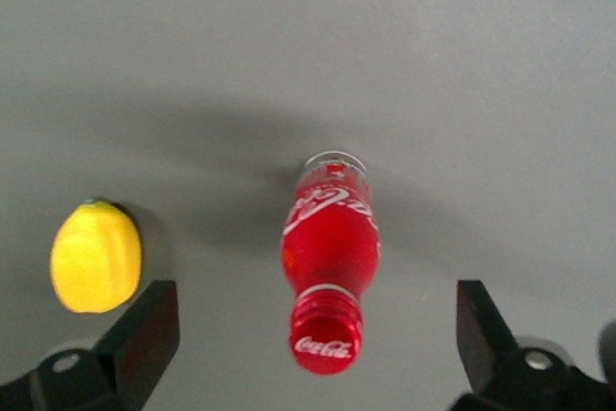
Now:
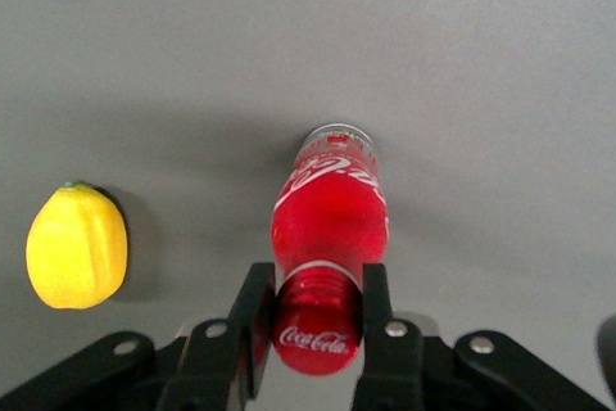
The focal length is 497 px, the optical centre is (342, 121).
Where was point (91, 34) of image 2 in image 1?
[110, 66]
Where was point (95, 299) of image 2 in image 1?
[112, 304]
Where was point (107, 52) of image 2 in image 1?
[124, 82]
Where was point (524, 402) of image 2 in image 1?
on the gripper
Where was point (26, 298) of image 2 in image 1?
[48, 301]
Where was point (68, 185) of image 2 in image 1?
[89, 202]
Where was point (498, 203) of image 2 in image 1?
[475, 221]
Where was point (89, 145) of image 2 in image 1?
[107, 165]
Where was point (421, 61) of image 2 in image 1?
[407, 94]
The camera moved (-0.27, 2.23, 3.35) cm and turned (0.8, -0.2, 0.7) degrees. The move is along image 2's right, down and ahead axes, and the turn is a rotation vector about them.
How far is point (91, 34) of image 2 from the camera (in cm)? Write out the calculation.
In image 1: (110, 66)
Lens distortion: small
With the camera's turn undone = (110, 66) rotated by (-0.8, 0.2, -0.7) degrees = (112, 76)
Shift in y = 76 - 34 = 42 px
Pixels from centre = 76 - 121 = -45 px
Depth = (focal length * move down - pixels from centre * move ahead) / shift = (497 * 2.23 - (-45) * 3.35) / 42 = (1108.31 - (-150.75)) / 42 = 1259.06 / 42 = 30.0 cm
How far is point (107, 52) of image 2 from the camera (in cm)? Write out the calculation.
In image 1: (124, 82)
Lens distortion: small
With the camera's turn undone = (124, 82) rotated by (-0.8, 0.2, -0.7) degrees = (126, 92)
Shift in y = 92 - 52 = 40 px
Pixels from centre = 92 - 121 = -29 px
Depth = (focal length * move down - pixels from centre * move ahead) / shift = (497 * 2.23 - (-29) * 3.35) / 40 = (1108.31 - (-97.15)) / 40 = 1205.46 / 40 = 30.1 cm
